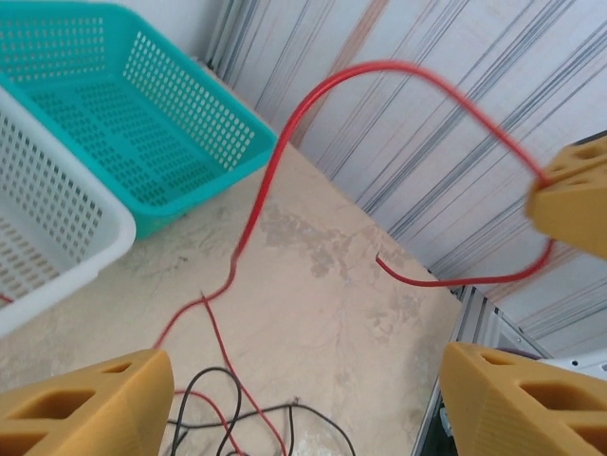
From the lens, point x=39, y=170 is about 14.4in away.
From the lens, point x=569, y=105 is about 21.8in away.
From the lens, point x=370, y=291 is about 23.7in away.
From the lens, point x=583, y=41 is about 20.3in away.
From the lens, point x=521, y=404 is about 2.5in away.
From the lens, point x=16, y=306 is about 10.2in away.
